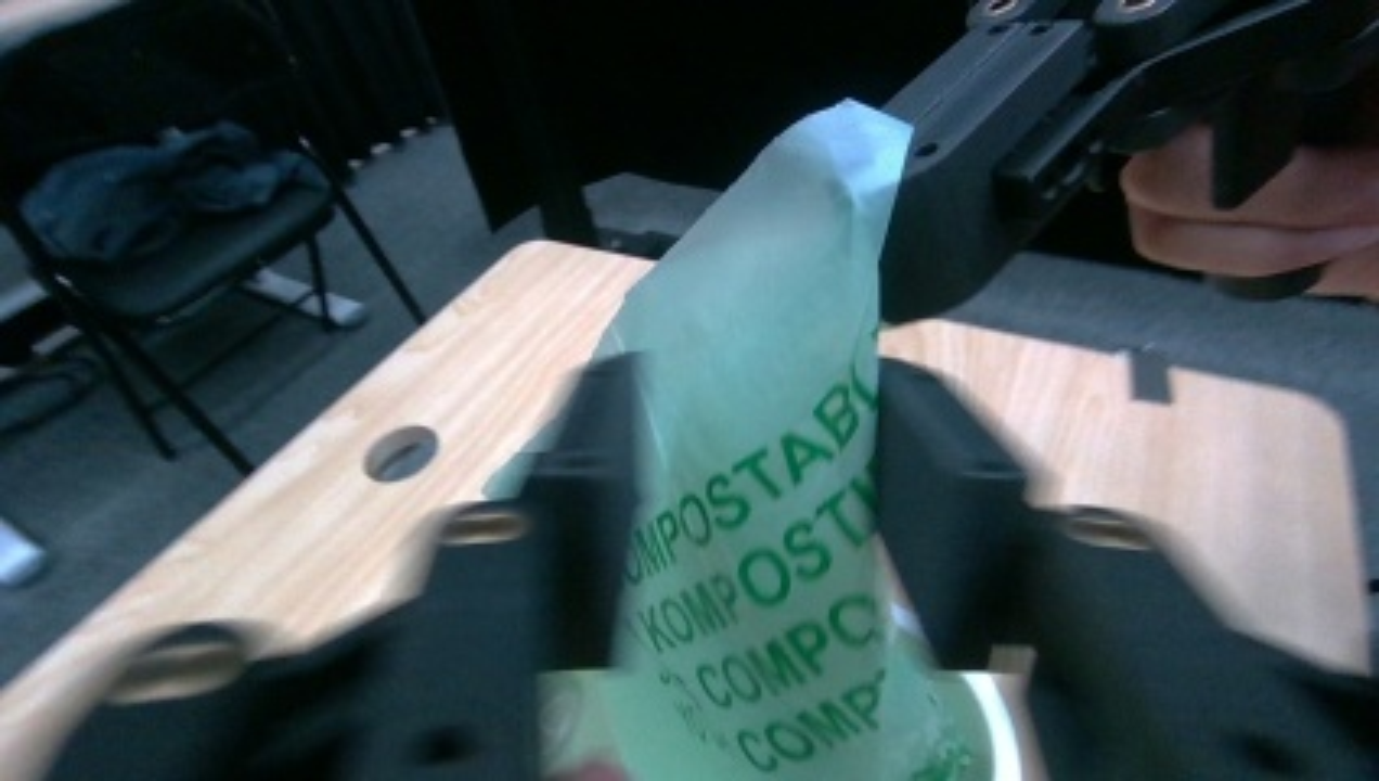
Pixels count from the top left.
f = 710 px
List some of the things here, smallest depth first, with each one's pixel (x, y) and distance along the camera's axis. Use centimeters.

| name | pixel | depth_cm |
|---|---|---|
| black folding chair | [134, 73] | 93.1 |
| dark blue cloth | [115, 203] | 104.5 |

